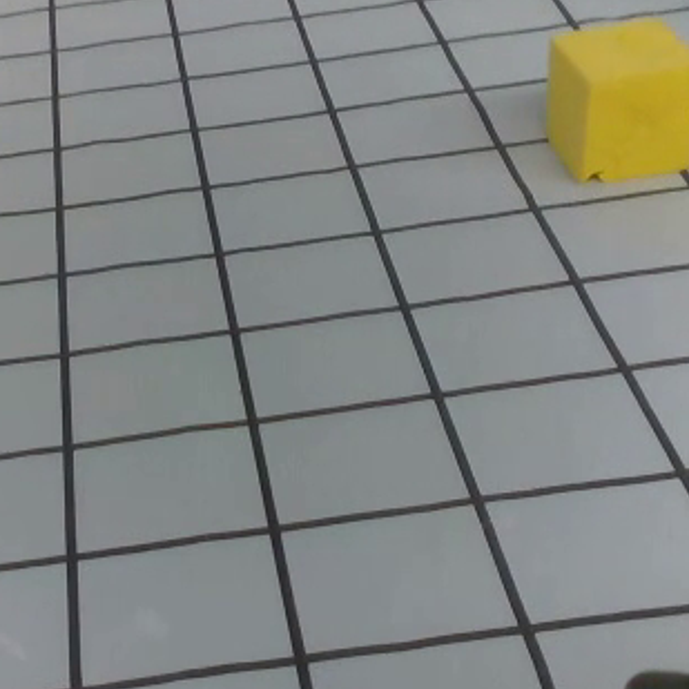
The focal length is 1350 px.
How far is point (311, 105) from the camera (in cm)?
50.9
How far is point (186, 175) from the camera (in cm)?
47.9
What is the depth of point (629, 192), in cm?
44.0
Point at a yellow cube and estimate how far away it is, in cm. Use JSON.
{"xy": [625, 94], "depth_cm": 42.4}
